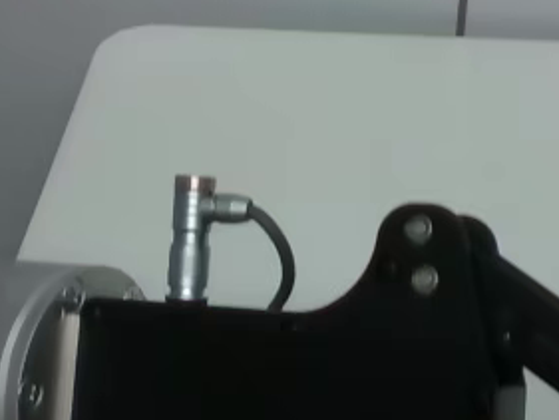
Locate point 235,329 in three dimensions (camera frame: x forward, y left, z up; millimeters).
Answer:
(218, 8, -22)

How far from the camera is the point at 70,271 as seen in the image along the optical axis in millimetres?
245

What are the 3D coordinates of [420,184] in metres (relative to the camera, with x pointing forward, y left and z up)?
(0.553, -0.065, 0.012)

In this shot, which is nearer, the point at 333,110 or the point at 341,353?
the point at 341,353

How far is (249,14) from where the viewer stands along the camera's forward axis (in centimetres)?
67.9

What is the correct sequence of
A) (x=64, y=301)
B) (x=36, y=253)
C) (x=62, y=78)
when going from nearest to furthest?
1. (x=64, y=301)
2. (x=36, y=253)
3. (x=62, y=78)

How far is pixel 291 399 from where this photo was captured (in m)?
0.212

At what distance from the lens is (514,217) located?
20.91 inches

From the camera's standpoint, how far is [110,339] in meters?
0.230

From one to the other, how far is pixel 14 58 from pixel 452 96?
10.78 inches

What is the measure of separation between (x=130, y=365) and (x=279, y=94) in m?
0.394

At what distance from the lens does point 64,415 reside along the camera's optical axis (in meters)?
0.234

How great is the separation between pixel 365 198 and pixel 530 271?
8.5 cm

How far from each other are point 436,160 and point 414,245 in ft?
1.223

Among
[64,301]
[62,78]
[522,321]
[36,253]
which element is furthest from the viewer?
[62,78]

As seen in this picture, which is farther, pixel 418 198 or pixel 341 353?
pixel 418 198

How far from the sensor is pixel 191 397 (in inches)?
8.73

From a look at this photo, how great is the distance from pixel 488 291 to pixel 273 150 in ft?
1.246

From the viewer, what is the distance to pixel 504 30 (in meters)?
0.657

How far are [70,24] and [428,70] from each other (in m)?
0.215

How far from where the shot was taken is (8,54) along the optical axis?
0.727m

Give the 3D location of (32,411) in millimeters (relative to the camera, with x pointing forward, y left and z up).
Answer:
(230, 46, -38)

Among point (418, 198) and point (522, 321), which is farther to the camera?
point (418, 198)
